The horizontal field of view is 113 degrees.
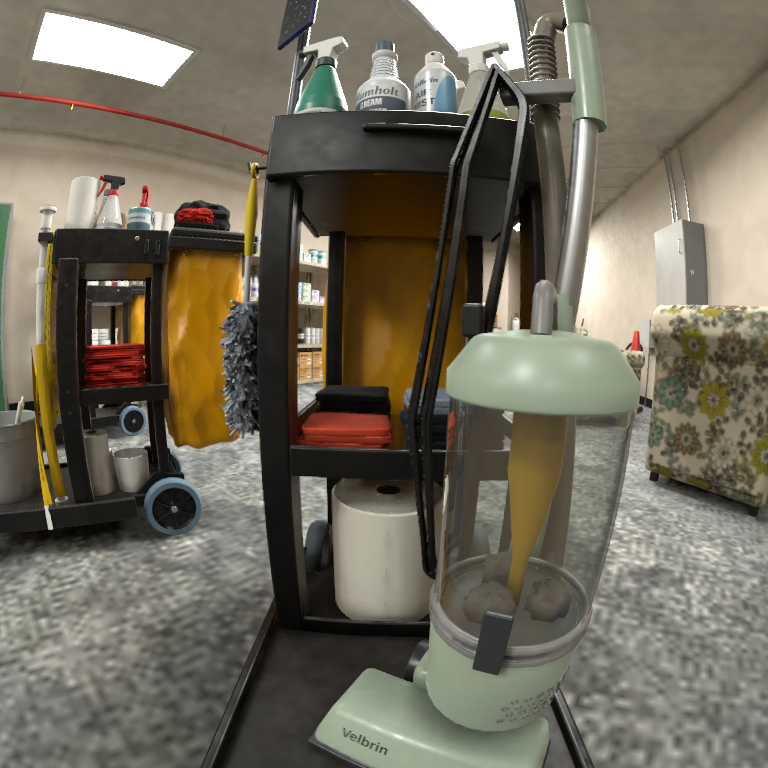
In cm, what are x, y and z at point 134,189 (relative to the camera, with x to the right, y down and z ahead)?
(-258.5, -201.5, 311.3)

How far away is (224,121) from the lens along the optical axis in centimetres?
287.3

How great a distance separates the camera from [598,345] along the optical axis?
9.63 inches

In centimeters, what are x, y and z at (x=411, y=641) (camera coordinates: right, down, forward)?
(4.6, 43.4, 55.8)

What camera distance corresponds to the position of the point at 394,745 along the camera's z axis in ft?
1.013

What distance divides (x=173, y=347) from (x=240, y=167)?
3.986 metres

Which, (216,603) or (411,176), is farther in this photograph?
(216,603)

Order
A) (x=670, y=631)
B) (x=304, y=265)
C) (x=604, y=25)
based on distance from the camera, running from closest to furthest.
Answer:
(x=670, y=631) < (x=604, y=25) < (x=304, y=265)

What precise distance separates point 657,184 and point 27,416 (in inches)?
205.07

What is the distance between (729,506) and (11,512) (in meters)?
2.648

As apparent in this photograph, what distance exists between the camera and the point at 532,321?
0.265 metres

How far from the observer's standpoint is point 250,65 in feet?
6.848

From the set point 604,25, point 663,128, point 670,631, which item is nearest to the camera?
point 670,631

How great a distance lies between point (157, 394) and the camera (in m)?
1.038

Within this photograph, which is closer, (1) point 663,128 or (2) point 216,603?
(2) point 216,603

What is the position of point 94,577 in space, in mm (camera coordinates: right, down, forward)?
(-805, 538, 780)

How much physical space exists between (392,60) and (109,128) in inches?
151.64

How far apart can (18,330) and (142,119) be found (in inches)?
87.86

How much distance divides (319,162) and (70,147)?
13.449 feet

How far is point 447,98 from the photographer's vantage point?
0.454 m

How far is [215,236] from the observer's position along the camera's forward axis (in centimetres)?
108.8

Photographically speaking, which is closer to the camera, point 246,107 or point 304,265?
point 246,107

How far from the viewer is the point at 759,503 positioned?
1.005 metres
